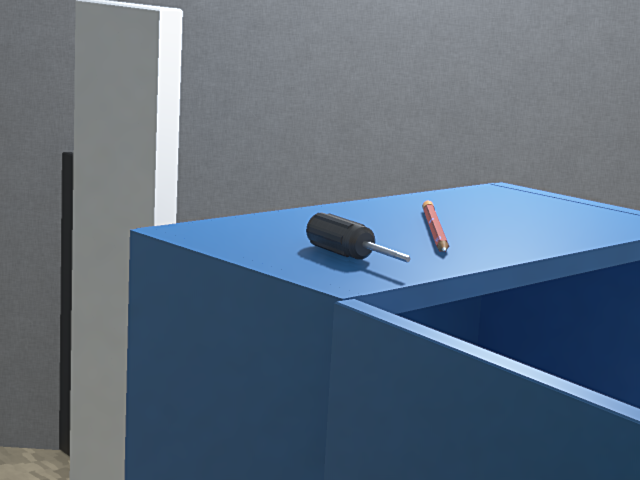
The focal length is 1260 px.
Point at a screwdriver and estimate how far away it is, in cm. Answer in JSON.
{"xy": [346, 237], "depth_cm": 77.8}
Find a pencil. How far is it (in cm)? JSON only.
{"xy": [435, 226], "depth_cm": 86.0}
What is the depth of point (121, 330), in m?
2.790
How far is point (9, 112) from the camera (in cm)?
360.8
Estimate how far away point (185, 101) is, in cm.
358.9
